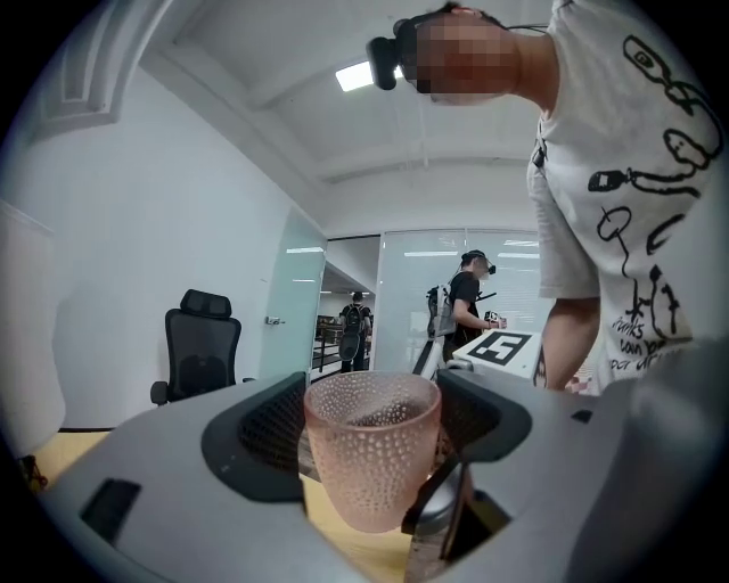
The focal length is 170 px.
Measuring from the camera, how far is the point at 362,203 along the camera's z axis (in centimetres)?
247.6

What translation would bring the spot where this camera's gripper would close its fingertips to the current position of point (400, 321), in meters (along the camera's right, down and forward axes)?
(0.383, 0.327, 1.880)

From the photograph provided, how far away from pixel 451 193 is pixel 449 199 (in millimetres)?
130

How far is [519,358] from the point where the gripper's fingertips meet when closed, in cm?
13.2

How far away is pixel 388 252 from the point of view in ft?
7.206

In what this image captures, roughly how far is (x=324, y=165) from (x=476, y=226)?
2.403m

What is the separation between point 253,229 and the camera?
144.9 cm

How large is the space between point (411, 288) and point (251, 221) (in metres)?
1.878

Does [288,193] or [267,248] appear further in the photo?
[288,193]

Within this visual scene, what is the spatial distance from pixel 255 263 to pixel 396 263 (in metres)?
1.597

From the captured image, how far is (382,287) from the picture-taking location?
6.985 ft

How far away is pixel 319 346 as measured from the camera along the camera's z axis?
10.377ft

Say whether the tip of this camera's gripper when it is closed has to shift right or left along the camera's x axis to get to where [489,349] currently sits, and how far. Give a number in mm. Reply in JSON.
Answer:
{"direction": "right", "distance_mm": 126}

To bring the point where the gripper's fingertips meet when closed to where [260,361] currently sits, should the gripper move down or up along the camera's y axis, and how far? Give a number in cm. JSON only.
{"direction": "down", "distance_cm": 68.6}

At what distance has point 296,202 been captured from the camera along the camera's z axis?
212.7cm

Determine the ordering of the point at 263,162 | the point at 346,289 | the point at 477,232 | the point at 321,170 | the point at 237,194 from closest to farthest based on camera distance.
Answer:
the point at 237,194 → the point at 263,162 → the point at 477,232 → the point at 321,170 → the point at 346,289

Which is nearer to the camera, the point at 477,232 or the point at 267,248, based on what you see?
the point at 267,248

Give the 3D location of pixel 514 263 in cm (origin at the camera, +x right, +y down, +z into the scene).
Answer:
(179.2, -31.7, 171.5)

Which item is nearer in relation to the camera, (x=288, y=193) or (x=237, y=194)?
(x=237, y=194)

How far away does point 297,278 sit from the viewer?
205.7 cm

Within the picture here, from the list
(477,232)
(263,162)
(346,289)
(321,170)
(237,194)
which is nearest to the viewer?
(237,194)

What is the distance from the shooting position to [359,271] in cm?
399.1

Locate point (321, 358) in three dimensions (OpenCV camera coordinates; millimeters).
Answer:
(-816, 1234, 2912)

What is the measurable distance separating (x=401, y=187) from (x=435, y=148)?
2.418ft

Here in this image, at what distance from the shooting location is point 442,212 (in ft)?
6.868

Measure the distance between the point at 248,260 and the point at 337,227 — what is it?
57.23 inches

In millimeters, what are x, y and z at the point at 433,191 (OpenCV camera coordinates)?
(942, -1397, 2176)
